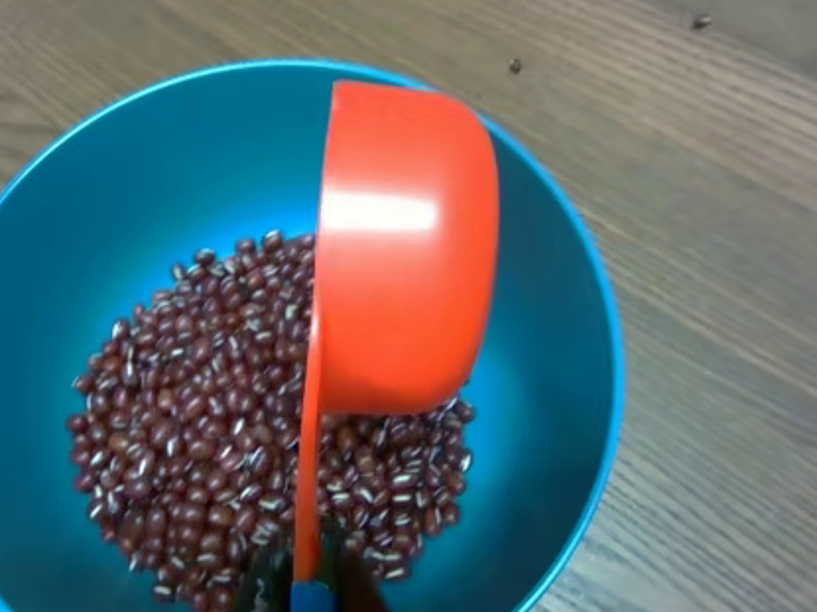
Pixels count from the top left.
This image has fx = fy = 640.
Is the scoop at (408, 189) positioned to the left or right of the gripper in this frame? Right
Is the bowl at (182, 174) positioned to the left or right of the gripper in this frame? Left
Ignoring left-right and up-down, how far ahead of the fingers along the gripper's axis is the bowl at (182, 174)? 13.6 cm
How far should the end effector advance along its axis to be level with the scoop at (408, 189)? 2.7 cm
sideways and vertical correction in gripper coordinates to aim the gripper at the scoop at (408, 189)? 1.2 cm to the right, then 5.2 cm up
